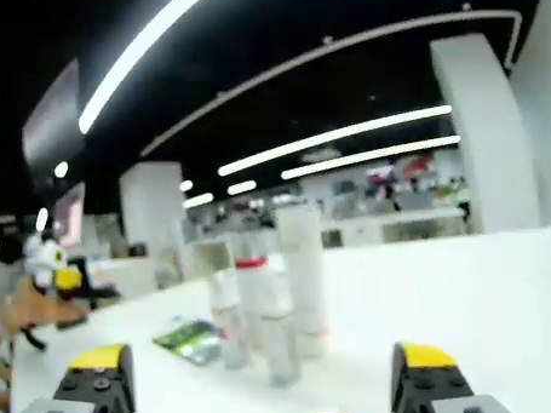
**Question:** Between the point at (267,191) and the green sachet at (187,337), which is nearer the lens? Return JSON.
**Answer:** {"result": "green sachet at (187,337)"}

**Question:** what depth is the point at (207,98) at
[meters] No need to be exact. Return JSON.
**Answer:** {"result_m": 3.3}

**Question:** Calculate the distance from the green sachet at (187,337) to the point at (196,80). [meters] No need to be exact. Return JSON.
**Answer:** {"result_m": 3.2}

